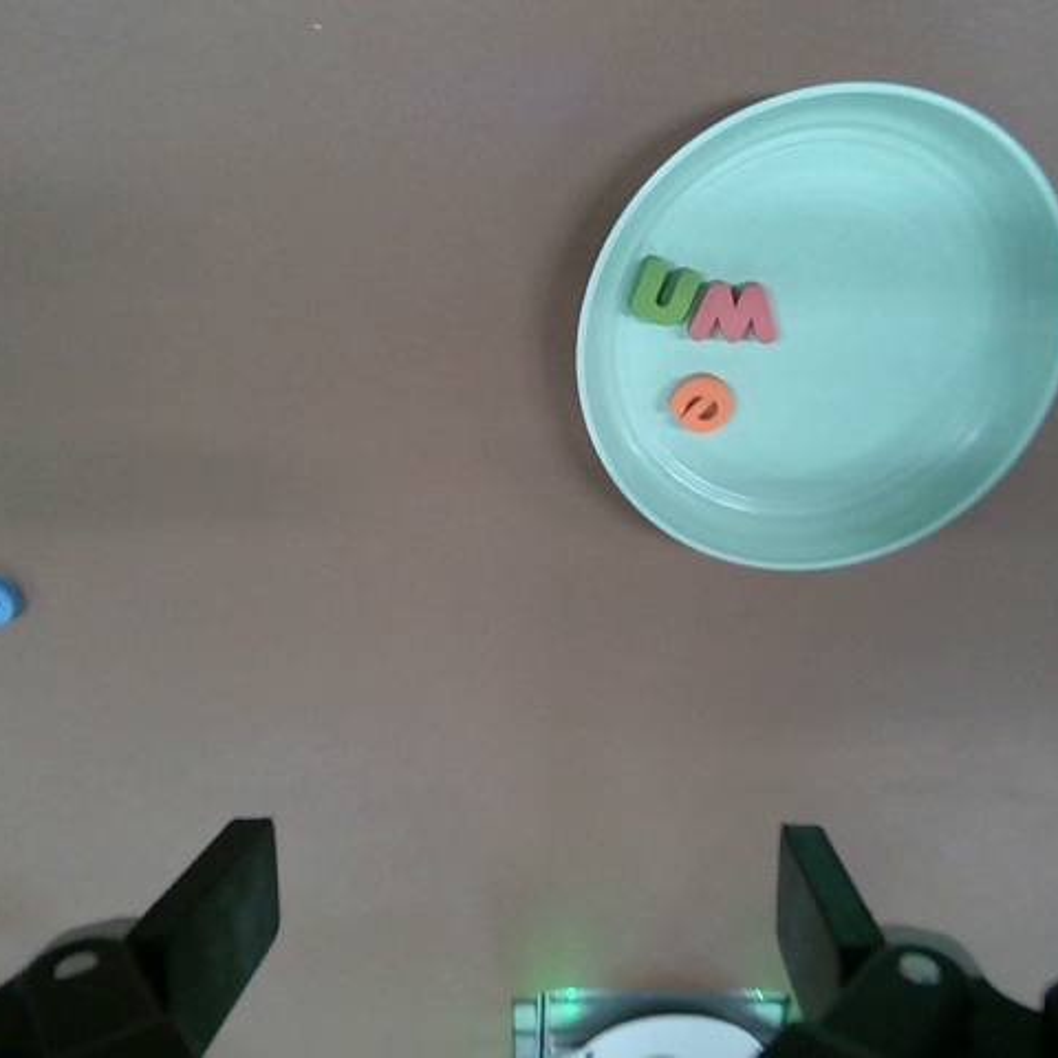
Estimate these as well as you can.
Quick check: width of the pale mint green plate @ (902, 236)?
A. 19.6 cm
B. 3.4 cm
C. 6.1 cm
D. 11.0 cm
A. 19.6 cm
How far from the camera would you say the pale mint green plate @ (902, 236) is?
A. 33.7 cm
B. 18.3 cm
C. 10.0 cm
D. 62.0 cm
A. 33.7 cm
